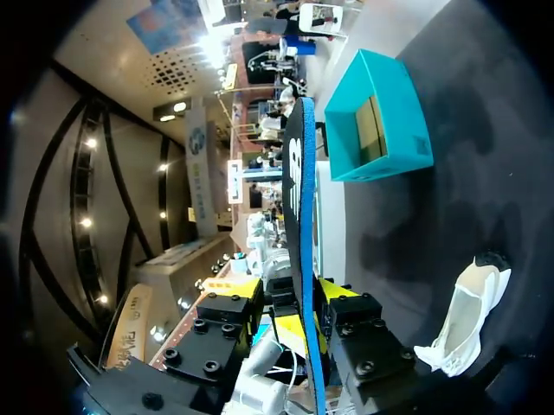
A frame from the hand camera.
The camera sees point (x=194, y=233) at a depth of 6.82 m.
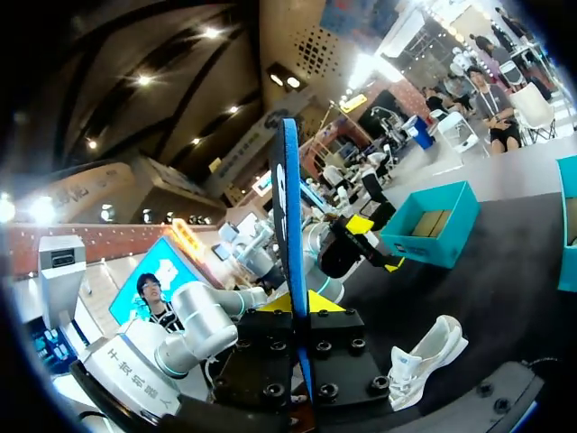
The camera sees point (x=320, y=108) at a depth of 5.85 m.
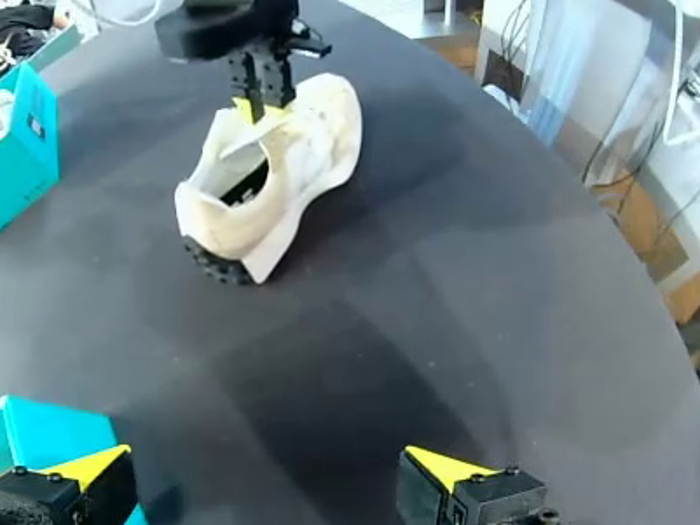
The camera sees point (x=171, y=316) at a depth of 0.35 m.
